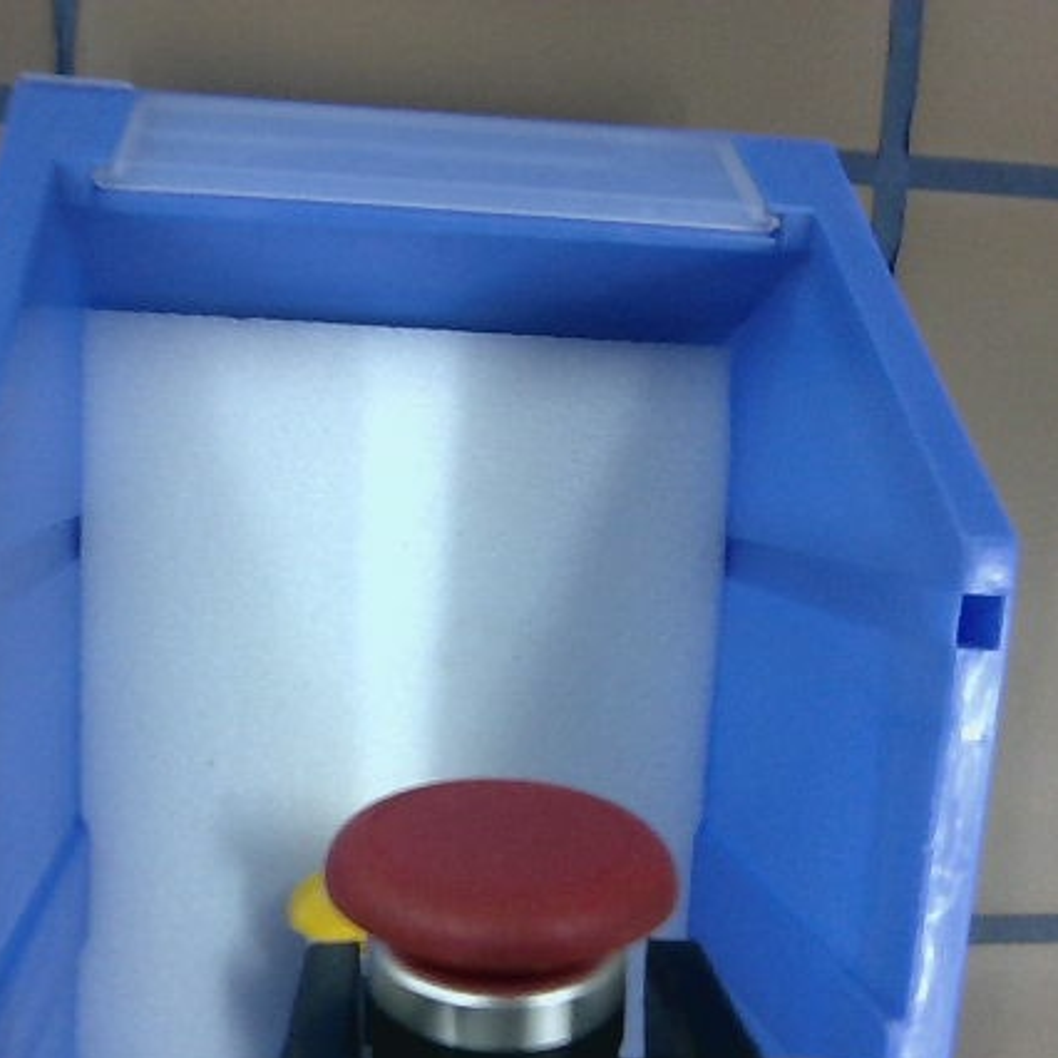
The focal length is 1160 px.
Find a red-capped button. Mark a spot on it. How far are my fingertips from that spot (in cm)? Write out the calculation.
Where the fingertips would meet: pixel (502, 1012), depth ~ 16.0 cm
Red-capped button: pixel (502, 882), depth ~ 13.4 cm
Ahead = object depth - fingertip depth = 13.4 - 16.0 = -2.6 cm
Right of the fingertips ~ -0.2 cm
Down from the fingertips ~ -2.4 cm
Total distance = sqrt(ahead**2 + right**2 + down**2) = sqrt((-2.6)**2 + (-0.2)**2 + (-2.4)**2) = 3.5 cm
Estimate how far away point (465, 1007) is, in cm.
13.0
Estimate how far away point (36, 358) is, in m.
0.238
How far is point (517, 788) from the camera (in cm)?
15.5
